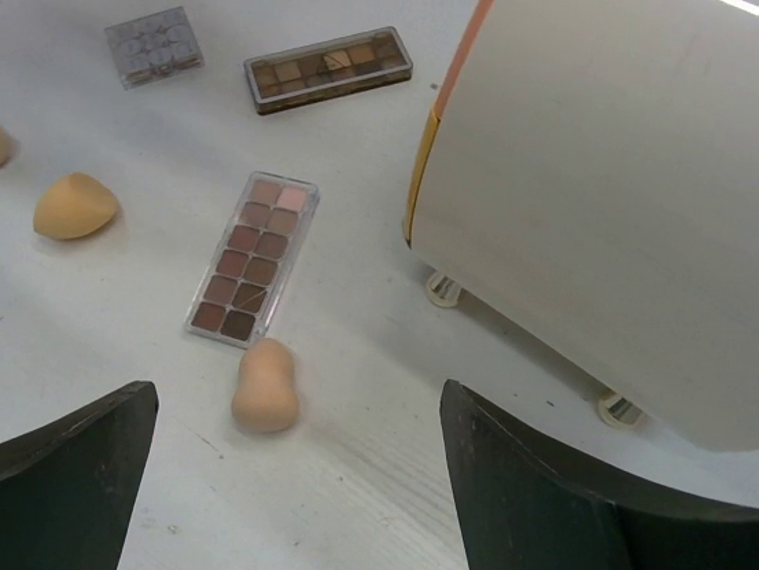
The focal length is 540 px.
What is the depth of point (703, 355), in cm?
18.3
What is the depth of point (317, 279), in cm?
36.4
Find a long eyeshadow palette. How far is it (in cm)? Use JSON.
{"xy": [239, 293], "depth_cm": 35.8}
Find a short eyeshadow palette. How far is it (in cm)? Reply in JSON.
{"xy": [153, 47], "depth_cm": 44.5}
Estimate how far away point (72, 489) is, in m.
0.101
